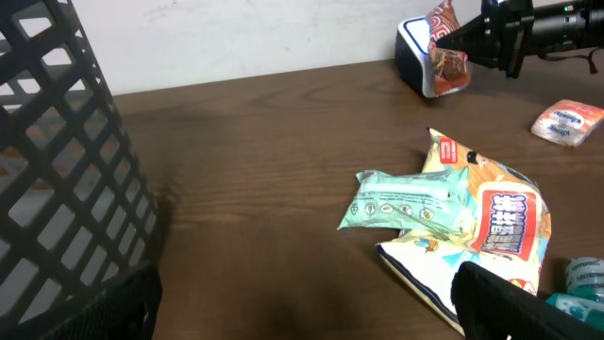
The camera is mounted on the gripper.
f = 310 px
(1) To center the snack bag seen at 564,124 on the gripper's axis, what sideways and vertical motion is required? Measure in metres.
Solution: right by 0.319 metres, then down by 0.040 metres
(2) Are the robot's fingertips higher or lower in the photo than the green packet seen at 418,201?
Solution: lower
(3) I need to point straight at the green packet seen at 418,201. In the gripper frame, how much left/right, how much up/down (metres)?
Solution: right by 0.106 metres, then down by 0.079 metres
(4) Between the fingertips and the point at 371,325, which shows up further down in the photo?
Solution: the point at 371,325
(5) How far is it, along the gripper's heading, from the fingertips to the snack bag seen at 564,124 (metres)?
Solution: 0.288 metres
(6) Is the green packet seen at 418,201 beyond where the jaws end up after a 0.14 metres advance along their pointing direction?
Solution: yep
